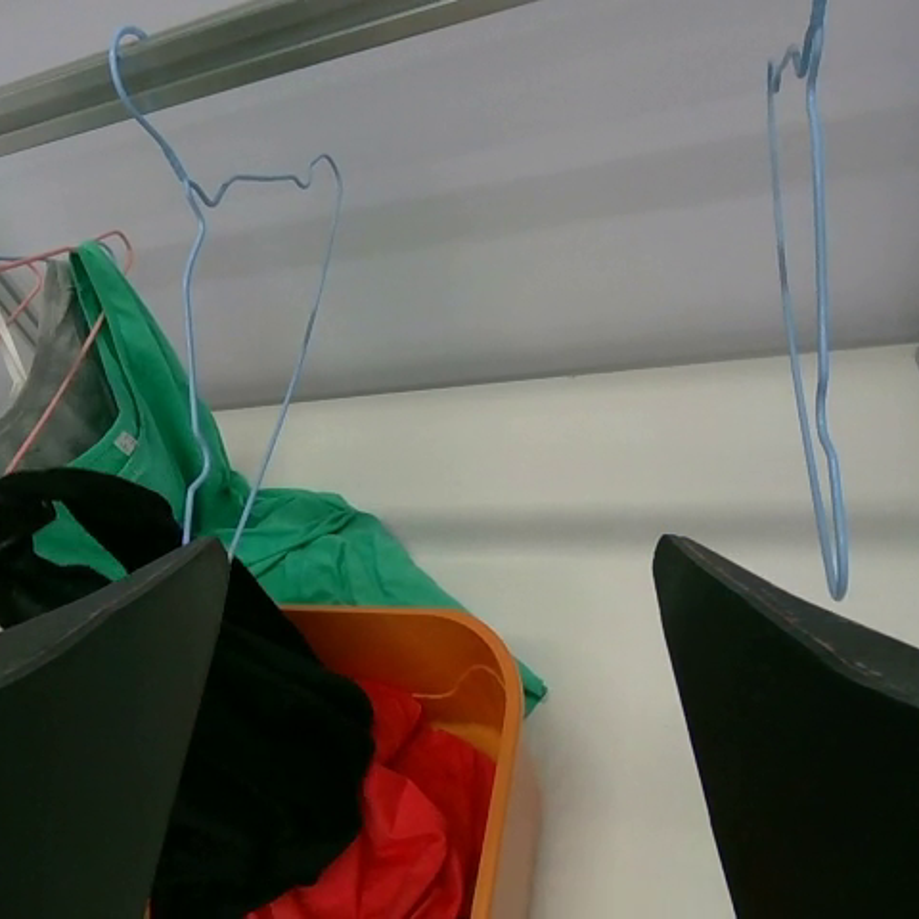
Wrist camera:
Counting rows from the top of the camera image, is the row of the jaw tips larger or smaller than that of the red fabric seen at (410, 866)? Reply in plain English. The row number is smaller for the jaw tips.
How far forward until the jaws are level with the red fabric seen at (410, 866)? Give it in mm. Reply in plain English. Looking down the gripper's axis, the fingertips are behind the red fabric seen at (410, 866) by 19 mm.
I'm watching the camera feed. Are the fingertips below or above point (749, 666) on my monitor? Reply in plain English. In the image, the fingertips are above point (749, 666).
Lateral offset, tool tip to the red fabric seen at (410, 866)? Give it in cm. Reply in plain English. Measured left/right from the fingertips, the red fabric seen at (410, 866) sits 1.9 cm left.
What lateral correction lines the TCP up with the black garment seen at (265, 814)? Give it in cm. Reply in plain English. The left/right displacement of the black garment seen at (265, 814) relative to the tool tip is 9.9 cm left.
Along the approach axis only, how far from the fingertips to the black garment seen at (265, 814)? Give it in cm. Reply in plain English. In the pointing direction, the distance still to close between the jaws and the black garment seen at (265, 814) is 3.3 cm.
